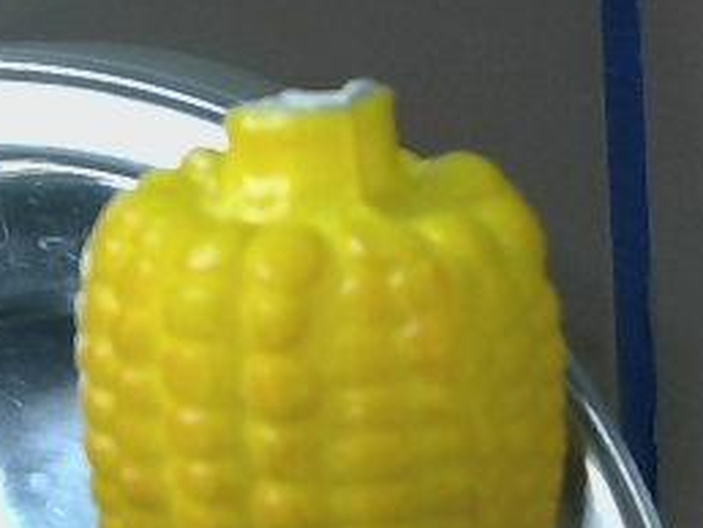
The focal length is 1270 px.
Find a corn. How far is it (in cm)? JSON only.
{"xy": [320, 355], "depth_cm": 11.0}
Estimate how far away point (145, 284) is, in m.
0.118
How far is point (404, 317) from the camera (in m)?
0.112
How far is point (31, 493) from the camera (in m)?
0.311
